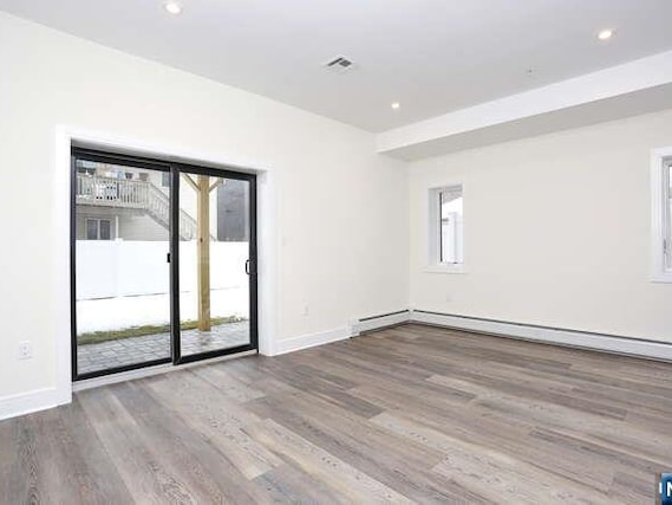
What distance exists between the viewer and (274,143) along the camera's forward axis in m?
4.37

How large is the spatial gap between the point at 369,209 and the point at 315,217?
1072 millimetres

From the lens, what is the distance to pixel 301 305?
4.62m

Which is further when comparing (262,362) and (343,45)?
(262,362)

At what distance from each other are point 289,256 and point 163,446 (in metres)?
2.53

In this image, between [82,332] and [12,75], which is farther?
[82,332]

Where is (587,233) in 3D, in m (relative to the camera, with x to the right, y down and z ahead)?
(3.04, -0.23, 4.32)

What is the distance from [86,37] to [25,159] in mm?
1117

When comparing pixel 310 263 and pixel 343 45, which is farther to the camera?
pixel 310 263

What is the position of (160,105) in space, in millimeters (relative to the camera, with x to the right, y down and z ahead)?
(-1638, -1371, 3530)

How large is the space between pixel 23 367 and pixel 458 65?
4.46 m

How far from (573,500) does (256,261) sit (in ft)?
11.9

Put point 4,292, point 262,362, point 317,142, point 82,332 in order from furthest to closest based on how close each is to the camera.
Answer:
point 317,142
point 262,362
point 82,332
point 4,292

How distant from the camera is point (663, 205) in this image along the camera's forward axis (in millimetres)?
3831

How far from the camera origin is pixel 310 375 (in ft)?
11.8

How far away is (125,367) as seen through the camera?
11.7 ft

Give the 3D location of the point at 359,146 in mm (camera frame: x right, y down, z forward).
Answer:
(355, -1558, 5395)

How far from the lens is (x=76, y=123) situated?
3.10 m

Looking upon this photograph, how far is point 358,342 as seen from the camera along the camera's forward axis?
15.9ft

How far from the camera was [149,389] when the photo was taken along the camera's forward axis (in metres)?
3.26

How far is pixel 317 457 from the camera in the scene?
2150 millimetres

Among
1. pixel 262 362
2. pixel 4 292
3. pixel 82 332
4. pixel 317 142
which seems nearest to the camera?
pixel 4 292

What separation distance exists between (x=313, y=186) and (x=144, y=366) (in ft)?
8.98
